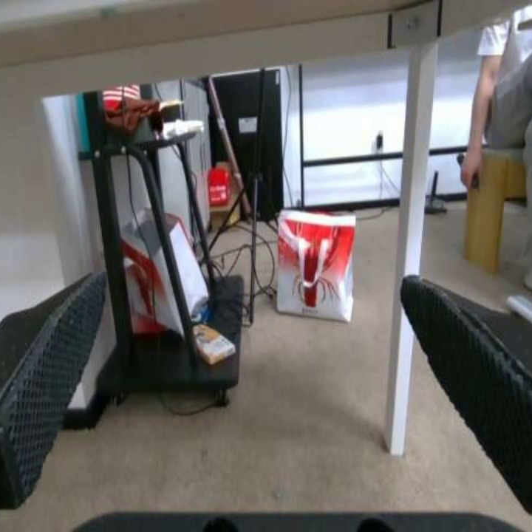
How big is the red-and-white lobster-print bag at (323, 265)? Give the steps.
Physical size ≈ 27.2 cm
Edge pixels: (278, 264), (351, 267)
Size in pixels = √((351 - 278)² + (267 - 264)²) = 73 px
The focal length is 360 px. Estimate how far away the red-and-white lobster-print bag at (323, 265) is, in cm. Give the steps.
Depth = focal length × physical size / size in pixels = 360 × 27.2 / 73 = 134.1 cm
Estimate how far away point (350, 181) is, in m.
2.809
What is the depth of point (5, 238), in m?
0.901
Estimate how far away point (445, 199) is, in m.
2.749
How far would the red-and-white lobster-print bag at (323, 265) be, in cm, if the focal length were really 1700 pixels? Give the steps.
Depth = focal length × physical size / size in pixels = 1700 × 27.2 / 73 = 633.4 cm
